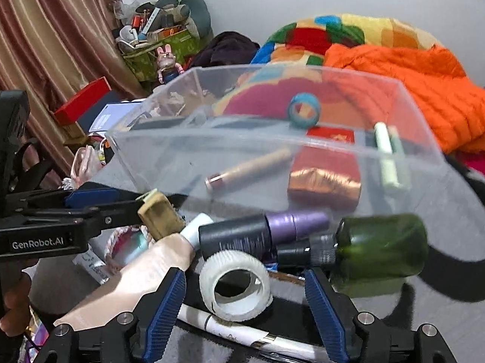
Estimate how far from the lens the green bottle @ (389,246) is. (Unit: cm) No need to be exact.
approximately 11 centimetres
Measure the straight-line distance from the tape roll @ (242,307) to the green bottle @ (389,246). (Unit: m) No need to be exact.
approximately 0.09 metres
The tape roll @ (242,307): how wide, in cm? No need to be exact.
approximately 4 centimetres
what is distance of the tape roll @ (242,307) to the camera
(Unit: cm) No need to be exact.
approximately 12 centimetres
